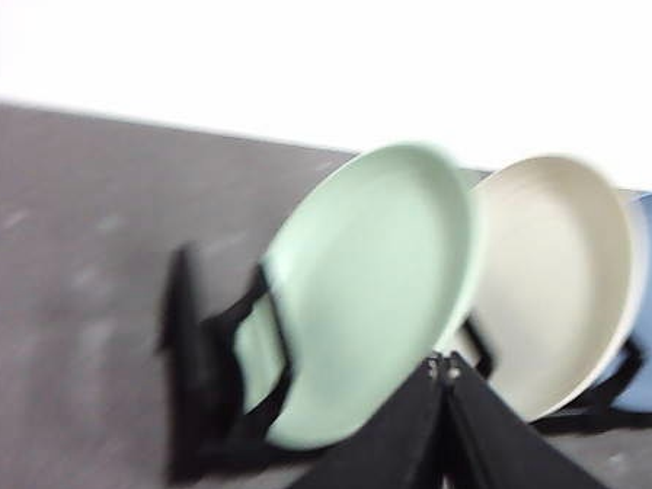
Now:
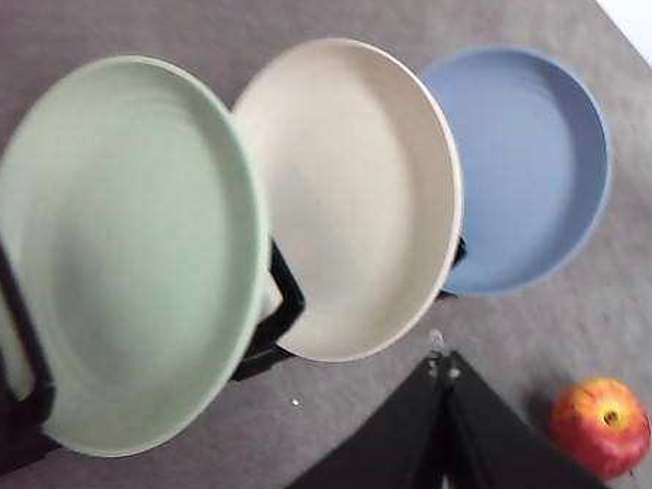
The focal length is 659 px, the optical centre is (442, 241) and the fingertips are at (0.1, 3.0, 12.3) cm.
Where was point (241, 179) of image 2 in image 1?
[462, 222]
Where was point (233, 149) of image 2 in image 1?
[459, 197]
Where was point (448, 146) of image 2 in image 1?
[628, 230]
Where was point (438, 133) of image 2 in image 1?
[620, 221]
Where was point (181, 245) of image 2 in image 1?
[401, 291]
